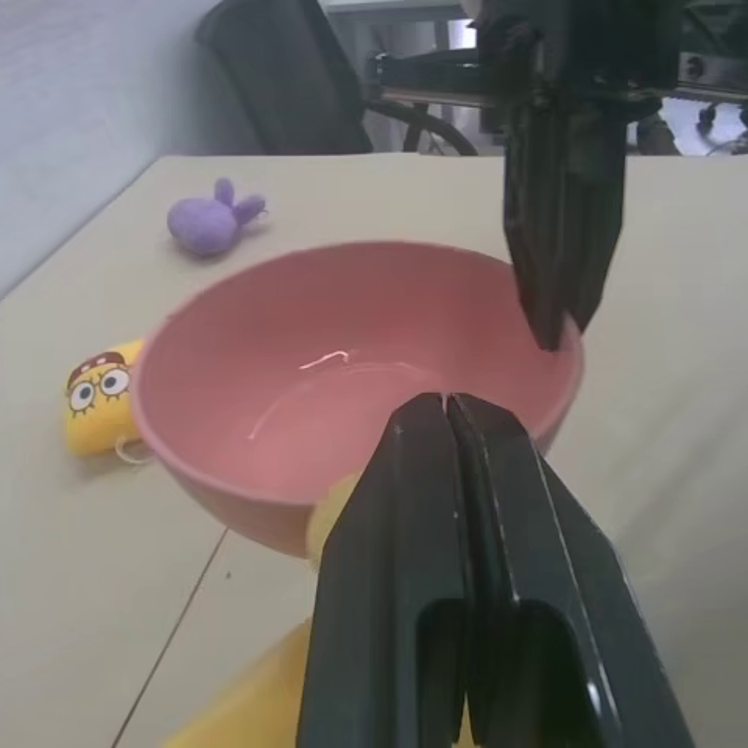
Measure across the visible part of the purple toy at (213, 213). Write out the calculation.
Actual span ≈ 5.4 cm
Edges: (198, 198), (237, 237)
Span in pixels = √((237 − 198)² + (237 − 198)²) = 55 px
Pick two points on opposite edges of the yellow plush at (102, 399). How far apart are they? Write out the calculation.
Actual span ≈ 6.7 cm
Edges: (100, 451), (104, 353)
Span in pixels = √((104 − 100)² + (451 − 353)²) = 98 px
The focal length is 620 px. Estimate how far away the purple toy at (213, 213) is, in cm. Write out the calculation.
Distance = focal length × actual span / span in pixels = 620 × 5.4 / 55 = 60.9 cm
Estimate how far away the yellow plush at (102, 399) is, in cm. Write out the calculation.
Distance = focal length × actual span / span in pixels = 620 × 6.7 / 98 = 42.4 cm
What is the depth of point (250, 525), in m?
0.158
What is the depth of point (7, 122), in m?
0.649
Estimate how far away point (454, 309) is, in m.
0.227
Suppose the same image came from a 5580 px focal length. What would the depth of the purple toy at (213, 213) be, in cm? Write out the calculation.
Distance = focal length × actual span / span in pixels = 5580 × 5.4 / 55 = 547.9 cm
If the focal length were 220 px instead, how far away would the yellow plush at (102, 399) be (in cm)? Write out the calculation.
Distance = focal length × actual span / span in pixels = 220 × 6.7 / 98 = 15.0 cm
